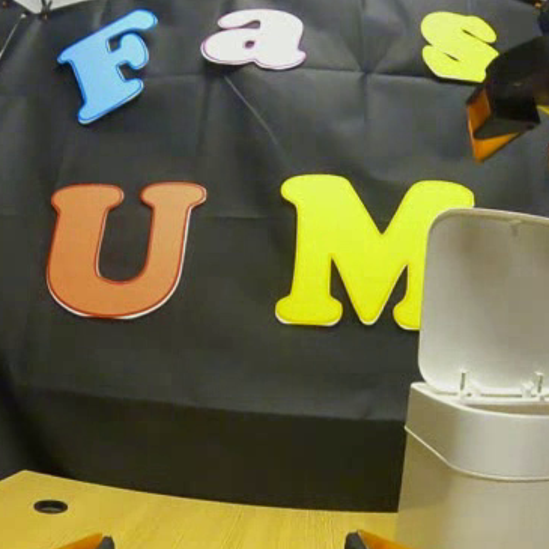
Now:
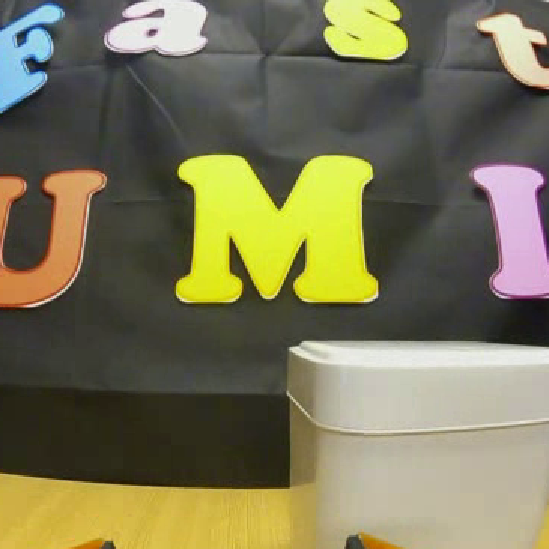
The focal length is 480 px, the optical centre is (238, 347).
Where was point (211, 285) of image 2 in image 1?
[311, 306]
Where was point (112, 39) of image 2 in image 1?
[208, 50]
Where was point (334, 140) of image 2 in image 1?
[436, 165]
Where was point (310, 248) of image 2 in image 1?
[411, 275]
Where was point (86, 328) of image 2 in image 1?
[182, 343]
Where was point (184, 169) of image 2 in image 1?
[287, 187]
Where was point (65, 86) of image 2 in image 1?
[162, 95]
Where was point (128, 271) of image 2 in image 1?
[227, 288]
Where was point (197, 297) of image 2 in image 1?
[297, 318]
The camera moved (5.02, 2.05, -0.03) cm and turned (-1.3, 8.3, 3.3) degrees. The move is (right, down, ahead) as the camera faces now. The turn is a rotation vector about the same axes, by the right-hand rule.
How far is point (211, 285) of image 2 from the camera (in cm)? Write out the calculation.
Same point in image 1: (311, 306)
Lens distortion: too large to triangulate
Depth ≈ 82.8 cm
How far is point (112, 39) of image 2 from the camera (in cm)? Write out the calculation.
Same point in image 1: (208, 50)
Lens distortion: too large to triangulate
Depth ≈ 84.4 cm
